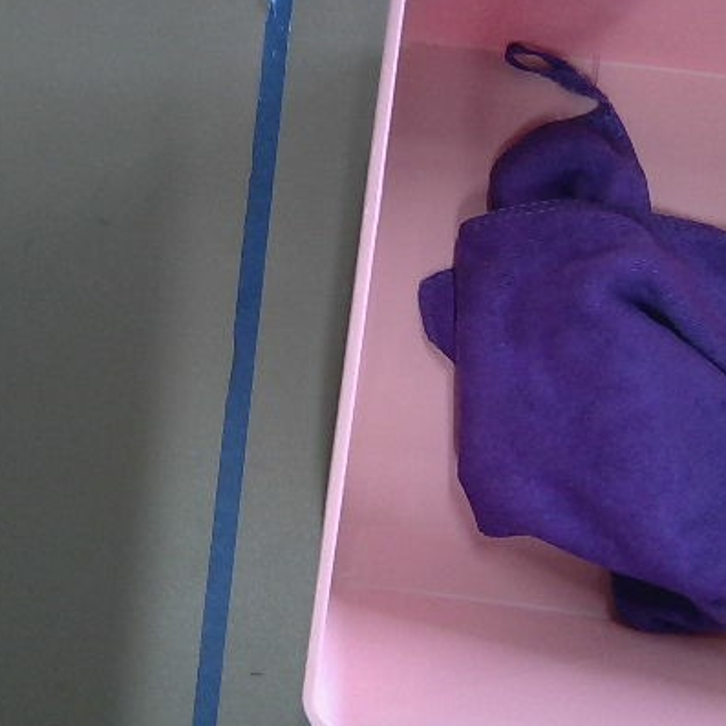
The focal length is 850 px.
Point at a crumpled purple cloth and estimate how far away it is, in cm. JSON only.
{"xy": [635, 417], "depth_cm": 30.8}
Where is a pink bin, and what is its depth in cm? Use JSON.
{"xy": [370, 399], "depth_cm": 34.8}
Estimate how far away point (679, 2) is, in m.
0.279
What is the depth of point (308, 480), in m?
0.352
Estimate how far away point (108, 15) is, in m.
0.348
